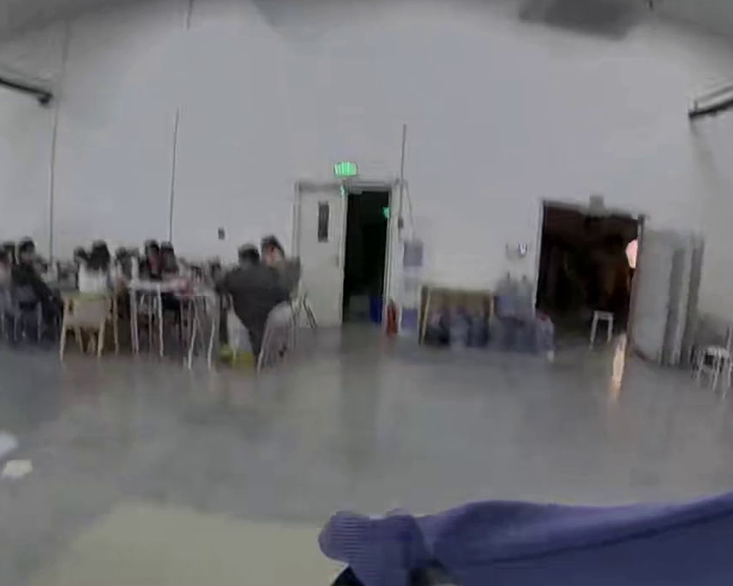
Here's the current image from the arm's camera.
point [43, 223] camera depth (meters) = 7.12
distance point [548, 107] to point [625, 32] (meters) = 3.02
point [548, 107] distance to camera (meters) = 6.41
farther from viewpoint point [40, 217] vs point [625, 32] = point [40, 217]
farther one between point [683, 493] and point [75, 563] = point [683, 493]
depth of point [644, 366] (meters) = 5.67
